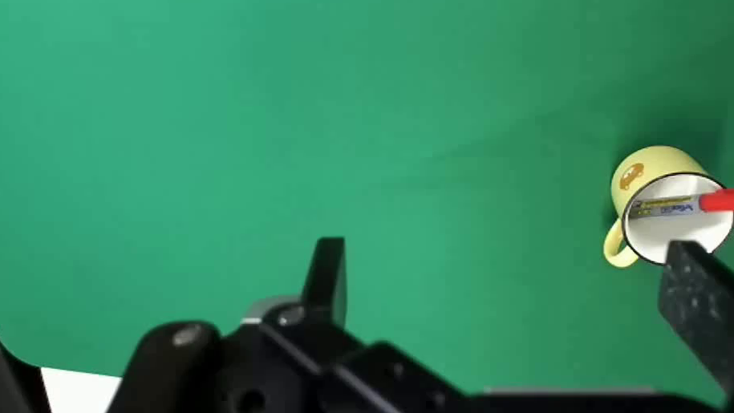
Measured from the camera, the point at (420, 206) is 654 millimetres away.
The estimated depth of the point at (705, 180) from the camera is 521 millimetres.
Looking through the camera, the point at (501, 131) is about 599 millimetres away.
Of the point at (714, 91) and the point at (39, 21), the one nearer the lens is the point at (714, 91).
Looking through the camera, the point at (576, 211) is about 625 millimetres away.
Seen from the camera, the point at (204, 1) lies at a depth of 592 millimetres.
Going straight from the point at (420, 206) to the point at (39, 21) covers 448 millimetres.
